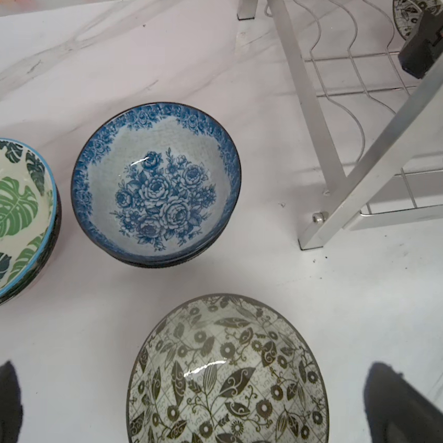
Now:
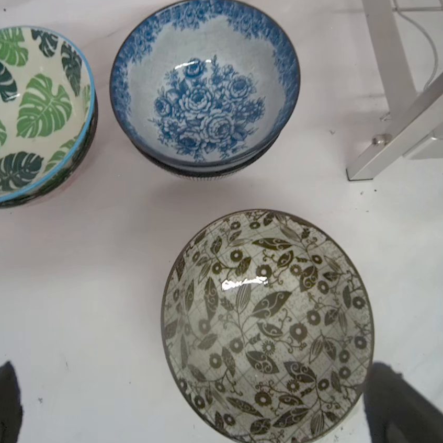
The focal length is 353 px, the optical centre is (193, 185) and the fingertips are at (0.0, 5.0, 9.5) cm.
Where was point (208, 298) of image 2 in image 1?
[176, 382]
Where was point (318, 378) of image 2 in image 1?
out of view
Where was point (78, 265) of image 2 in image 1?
[48, 361]
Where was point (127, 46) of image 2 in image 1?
[86, 151]
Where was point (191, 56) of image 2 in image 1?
[147, 150]
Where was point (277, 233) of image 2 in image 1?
[235, 313]
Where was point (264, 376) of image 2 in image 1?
out of view
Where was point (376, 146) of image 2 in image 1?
[316, 223]
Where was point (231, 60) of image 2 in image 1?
[183, 151]
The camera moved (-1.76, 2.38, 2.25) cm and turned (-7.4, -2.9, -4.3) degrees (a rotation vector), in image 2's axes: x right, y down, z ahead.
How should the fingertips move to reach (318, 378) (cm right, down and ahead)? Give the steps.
In image 1: out of view, so can't triangulate
Depth by eye ≈ 20.2 cm
Right of the camera ≈ 7.1 cm
Down from the camera ≈ 10.4 cm
Offset = (right, down, depth) - fingertips = (7.1, 10.4, 20.2) - (0.0, 5.0, 9.5) = (7.1, 5.4, 10.7) cm
Between the fingers? no
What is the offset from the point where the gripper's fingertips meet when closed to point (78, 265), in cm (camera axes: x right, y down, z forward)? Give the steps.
In image 1: (48, 361)
Lens distortion: small, but non-square pixels can throw off triangulation
Depth by eye ≈ 25.6 cm
Right of the camera ≈ -8.4 cm
Down from the camera ≈ 5.4 cm
Offset = (right, down, depth) - fingertips = (-8.4, 5.4, 25.6) - (0.0, 5.0, 9.5) = (-8.4, 0.4, 16.1) cm
Between the fingers? no
